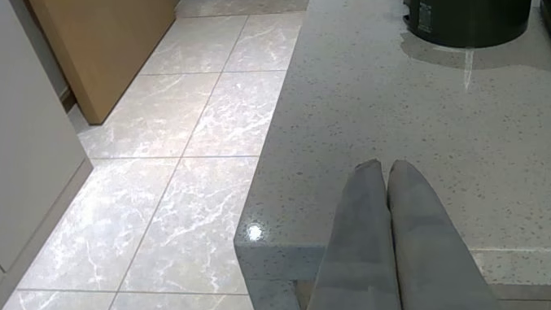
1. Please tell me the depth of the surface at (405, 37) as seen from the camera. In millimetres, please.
617
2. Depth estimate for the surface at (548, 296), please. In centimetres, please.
122.1
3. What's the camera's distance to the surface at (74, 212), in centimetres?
181.8
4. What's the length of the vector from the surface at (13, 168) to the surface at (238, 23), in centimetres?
166.8
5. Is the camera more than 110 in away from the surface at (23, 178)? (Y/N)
N.
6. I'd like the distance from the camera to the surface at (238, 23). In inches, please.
117.8
